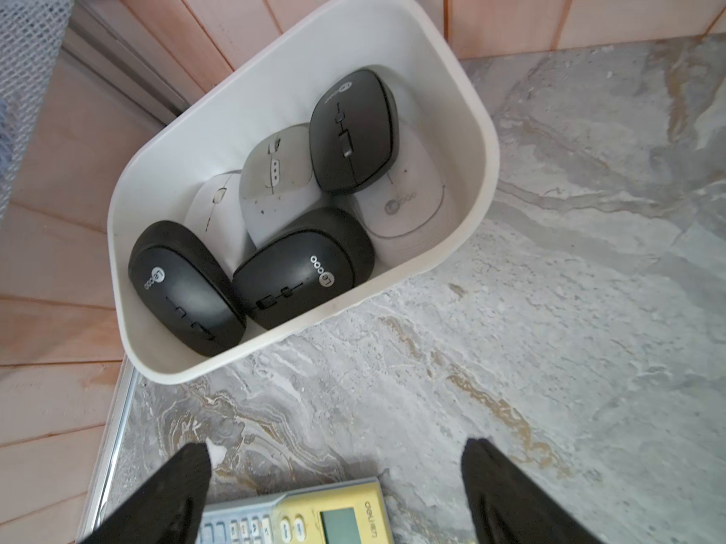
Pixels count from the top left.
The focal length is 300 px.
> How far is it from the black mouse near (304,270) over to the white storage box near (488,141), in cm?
My estimate is 11.5 centimetres.
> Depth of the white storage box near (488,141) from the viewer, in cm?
I'd say 14.6 centimetres.
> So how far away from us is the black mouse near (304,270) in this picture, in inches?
Estimated at 7.2 inches.
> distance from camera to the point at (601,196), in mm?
About 189 millimetres from the camera.
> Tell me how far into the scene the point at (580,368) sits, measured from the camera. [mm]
Its depth is about 177 millimetres.
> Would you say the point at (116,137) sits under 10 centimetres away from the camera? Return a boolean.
false
